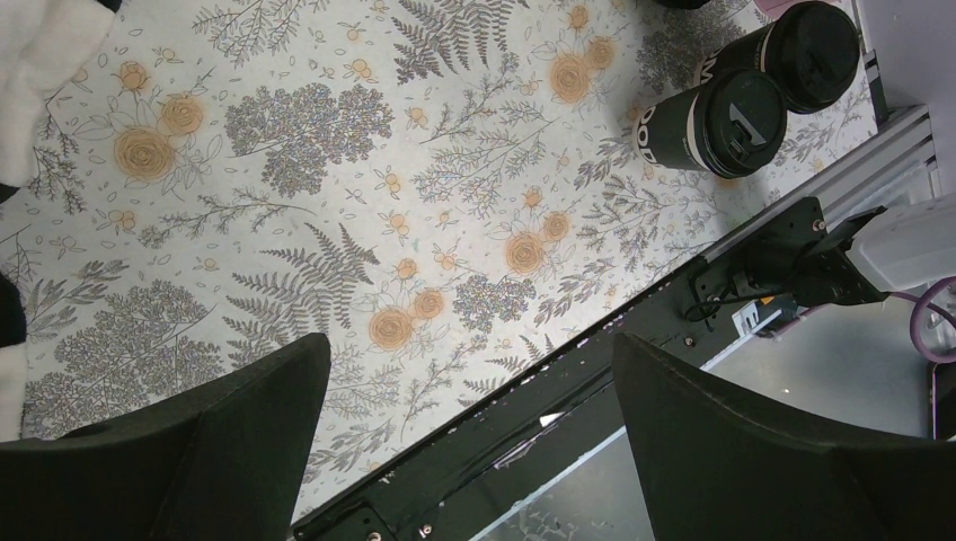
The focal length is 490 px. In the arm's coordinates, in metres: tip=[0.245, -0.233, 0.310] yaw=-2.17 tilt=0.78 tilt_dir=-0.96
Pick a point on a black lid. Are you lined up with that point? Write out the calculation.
Black lid: at (814, 42)
Where the gripper would land if it went straight down: (364, 248)
Gap right in the image ~ 0.356 m
Gap up in the image ~ 0.175 m
Image right, in the arm's axes = (cos(yaw), sin(yaw)) = (cos(-2.17), sin(-2.17)) = (-0.564, -0.826)
Image up, in the arm's axes = (-sin(yaw), cos(yaw)) = (0.826, -0.564)
Move = gap right * image right + gap up * image up = 0.356 * (-0.564, -0.826) + 0.175 * (0.826, -0.564) = (-0.056, -0.393) m
Target = tip + move = (0.245, -0.233) + (-0.056, -0.393) = (0.189, -0.626) m
Length of the move = sqrt((-0.056)**2 + (-0.393)**2) = 0.397 m
Lined up (within 0.02 m)? 0.397 >= 0.02, so no
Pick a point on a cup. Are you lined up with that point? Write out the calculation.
Cup: at (711, 130)
Where the gripper would land if it went straight down: (364, 248)
Gap right in the image ~ 0.260 m
Gap up in the image ~ 0.100 m
Image right, in the arm's axes = (cos(yaw), sin(yaw)) = (cos(-2.17), sin(-2.17)) = (-0.564, -0.826)
Image up, in the arm's axes = (-sin(yaw), cos(yaw)) = (0.826, -0.564)
Move = gap right * image right + gap up * image up = 0.260 * (-0.564, -0.826) + 0.100 * (0.826, -0.564) = (-0.064, -0.271) m
Target = tip + move = (0.245, -0.233) + (-0.064, -0.271) = (0.181, -0.504) m
Length of the move = sqrt((-0.064)**2 + (-0.271)**2) = 0.278 m
Lined up (within 0.02 m)? 0.278 >= 0.02, so no
